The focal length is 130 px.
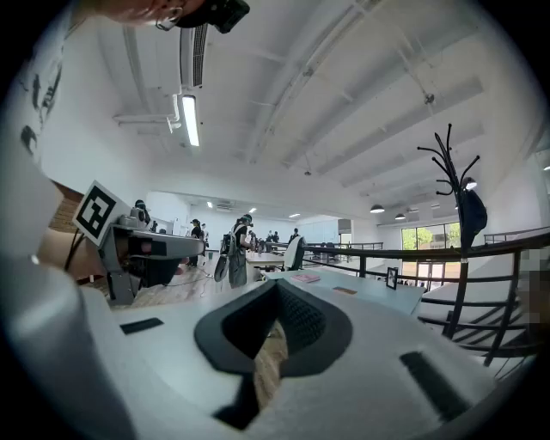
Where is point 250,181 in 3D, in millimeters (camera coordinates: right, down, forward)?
(-840, -1022, 3866)

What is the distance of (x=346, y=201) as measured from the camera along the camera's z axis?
5.446 meters

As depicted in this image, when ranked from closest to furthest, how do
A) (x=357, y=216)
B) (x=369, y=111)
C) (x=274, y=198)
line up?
(x=369, y=111) < (x=274, y=198) < (x=357, y=216)

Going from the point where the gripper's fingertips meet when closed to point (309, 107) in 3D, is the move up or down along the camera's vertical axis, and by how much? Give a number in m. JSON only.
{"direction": "up", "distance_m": 2.312}

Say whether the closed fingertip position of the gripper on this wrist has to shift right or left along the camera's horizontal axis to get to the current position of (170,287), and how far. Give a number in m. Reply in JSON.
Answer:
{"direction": "left", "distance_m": 2.155}

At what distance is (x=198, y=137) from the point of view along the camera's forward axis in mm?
1989

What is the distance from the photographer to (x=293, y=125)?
9.003 ft

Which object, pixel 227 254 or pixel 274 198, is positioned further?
pixel 274 198

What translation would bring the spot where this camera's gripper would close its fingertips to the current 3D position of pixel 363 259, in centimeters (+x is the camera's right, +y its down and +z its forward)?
(93.7, 43.4, 110.2)

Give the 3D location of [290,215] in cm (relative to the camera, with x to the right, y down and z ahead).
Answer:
(61.7, 1.5, 607.1)

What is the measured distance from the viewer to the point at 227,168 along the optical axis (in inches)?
142.96

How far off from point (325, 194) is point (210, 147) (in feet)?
14.371

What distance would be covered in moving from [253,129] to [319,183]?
3.285 m

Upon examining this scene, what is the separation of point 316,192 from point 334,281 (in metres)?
4.198

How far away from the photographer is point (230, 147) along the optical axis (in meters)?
3.271

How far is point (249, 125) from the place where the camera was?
8.406 feet

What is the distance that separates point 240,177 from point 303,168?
2273 millimetres

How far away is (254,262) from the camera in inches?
76.15

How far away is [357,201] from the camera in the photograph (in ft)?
18.870

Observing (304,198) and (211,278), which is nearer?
(211,278)

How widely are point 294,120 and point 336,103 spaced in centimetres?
100.0

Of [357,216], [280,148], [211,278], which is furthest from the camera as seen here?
[357,216]

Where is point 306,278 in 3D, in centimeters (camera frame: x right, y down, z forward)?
(24.8, 55.8, 104.7)

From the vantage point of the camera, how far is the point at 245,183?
3.797 meters

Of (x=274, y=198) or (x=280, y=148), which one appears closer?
(x=280, y=148)

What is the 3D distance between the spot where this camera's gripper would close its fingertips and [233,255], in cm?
233.9

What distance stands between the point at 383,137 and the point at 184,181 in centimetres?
550.2
